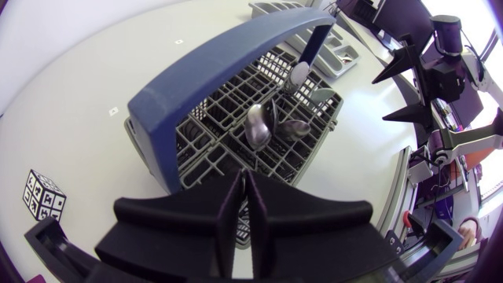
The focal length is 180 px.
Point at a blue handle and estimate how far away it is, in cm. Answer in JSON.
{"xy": [191, 79], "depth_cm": 5.5}
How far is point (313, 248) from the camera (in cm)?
3.3
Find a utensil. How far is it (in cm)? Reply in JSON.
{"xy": [294, 129], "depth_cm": 14.8}
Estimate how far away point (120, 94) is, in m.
0.279
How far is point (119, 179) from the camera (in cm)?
21.0
